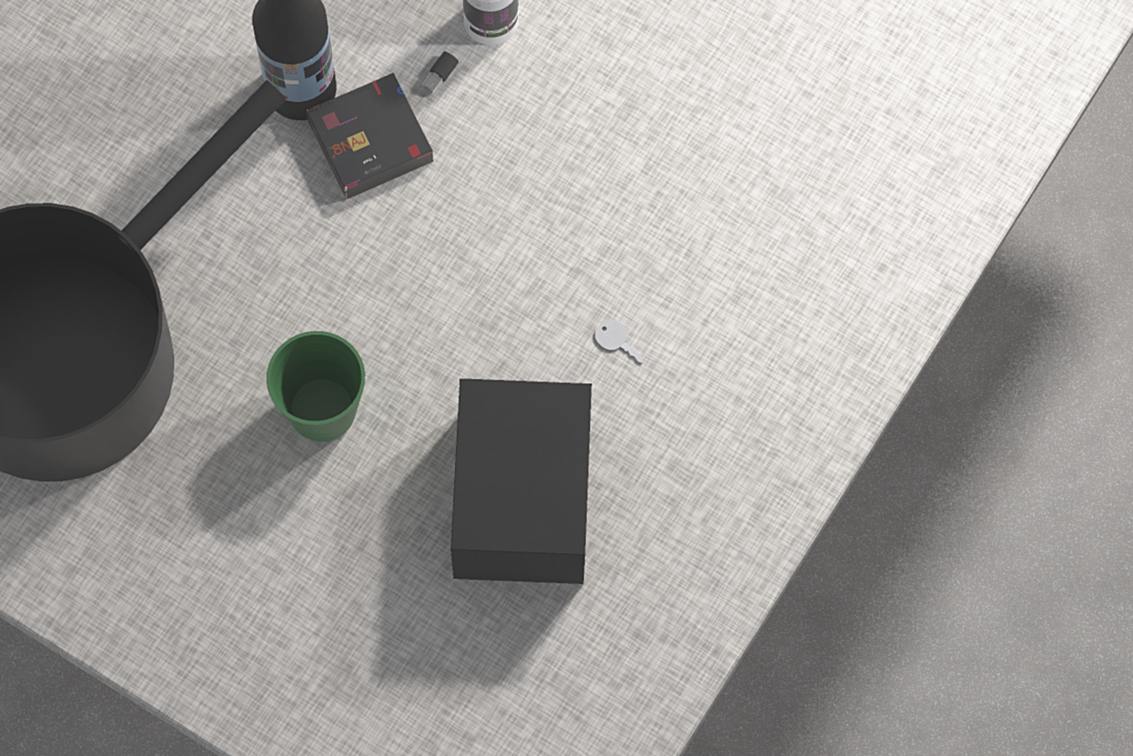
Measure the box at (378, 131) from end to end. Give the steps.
Actual size ≈ 8.2 cm
Endpoints: (324, 155), (414, 116)
Apparent size = √((414 - 324)² + (155 - 116)²) = 98 px
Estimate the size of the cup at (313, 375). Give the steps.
Actual size ≈ 8.4 cm
Endpoints: (284, 341), (352, 421)
Apparent size = √((352 - 284)² + (421 - 341)²) = 105 px
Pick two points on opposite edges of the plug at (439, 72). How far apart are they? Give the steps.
Actual size ≈ 3.7 cm
Endpoints: (426, 90), (452, 55)
Apparent size = √((452 - 426)² + (90 - 55)²) = 44 px
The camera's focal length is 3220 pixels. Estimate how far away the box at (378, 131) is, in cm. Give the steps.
Distance from the camera = focal length × actual size / apparent size = 3220 × 8.2 / 98 = 269.4 cm
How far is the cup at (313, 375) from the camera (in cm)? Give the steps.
Distance from the camera = focal length × actual size / apparent size = 3220 × 8.4 / 105 = 257.6 cm
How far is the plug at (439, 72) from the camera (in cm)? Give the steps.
Distance from the camera = focal length × actual size / apparent size = 3220 × 3.7 / 44 = 270.8 cm
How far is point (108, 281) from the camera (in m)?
2.653
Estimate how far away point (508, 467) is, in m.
2.517
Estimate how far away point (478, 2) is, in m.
2.652
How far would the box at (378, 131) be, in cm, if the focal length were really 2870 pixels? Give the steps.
Distance from the camera = focal length × actual size / apparent size = 2870 × 8.2 / 98 = 240.1 cm
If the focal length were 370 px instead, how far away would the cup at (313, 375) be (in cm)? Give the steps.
Distance from the camera = focal length × actual size / apparent size = 370 × 8.4 / 105 = 29.6 cm
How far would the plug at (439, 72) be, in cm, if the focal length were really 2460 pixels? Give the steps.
Distance from the camera = focal length × actual size / apparent size = 2460 × 3.7 / 44 = 206.9 cm
